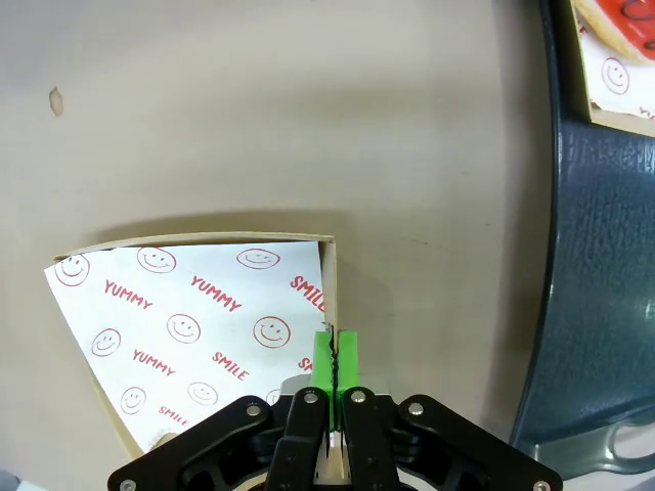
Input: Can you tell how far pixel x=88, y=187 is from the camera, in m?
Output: Roughly 0.158 m from the viewpoint.
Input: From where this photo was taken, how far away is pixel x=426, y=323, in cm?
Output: Estimated at 17.1 cm.
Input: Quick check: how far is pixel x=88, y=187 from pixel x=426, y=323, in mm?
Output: About 180 mm apart.
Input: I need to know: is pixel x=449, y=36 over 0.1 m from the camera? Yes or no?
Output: yes
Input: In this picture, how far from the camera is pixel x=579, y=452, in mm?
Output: Estimated at 182 mm.
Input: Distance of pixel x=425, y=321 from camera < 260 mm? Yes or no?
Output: yes
